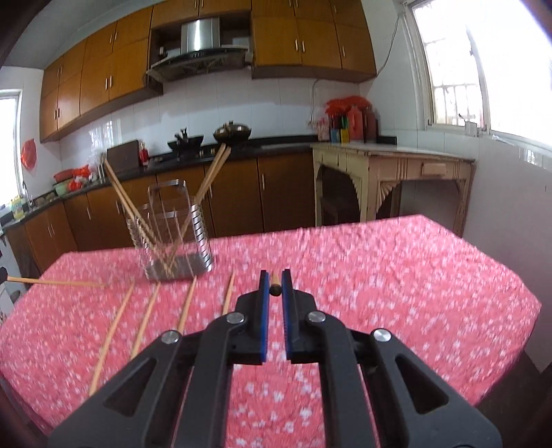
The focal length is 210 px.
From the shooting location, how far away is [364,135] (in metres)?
1.645

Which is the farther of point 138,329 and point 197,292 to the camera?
point 197,292

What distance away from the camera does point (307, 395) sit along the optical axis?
0.161 metres

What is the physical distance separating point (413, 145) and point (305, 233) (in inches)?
55.16

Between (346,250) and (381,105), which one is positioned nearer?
(346,250)

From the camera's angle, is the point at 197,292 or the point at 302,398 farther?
the point at 197,292

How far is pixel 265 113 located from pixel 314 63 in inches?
26.16

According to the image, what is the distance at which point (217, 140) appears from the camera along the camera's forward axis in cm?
154.3

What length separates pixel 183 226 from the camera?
0.335 meters

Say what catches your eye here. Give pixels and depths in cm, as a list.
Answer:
- side table (390,161): 70.8 cm
- holder (176,234): 34.5 cm

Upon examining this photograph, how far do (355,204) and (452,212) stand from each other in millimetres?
714

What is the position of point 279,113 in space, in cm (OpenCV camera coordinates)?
(4.0, -105.3, 180.9)

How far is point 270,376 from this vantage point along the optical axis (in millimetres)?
187

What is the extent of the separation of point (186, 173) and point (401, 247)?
136.9 cm

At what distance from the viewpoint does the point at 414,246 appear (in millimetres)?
409

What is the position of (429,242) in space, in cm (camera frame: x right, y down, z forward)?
(37.2, 4.1, 41.4)

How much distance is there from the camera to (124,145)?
160.1 cm

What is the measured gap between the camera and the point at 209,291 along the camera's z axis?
32.9cm
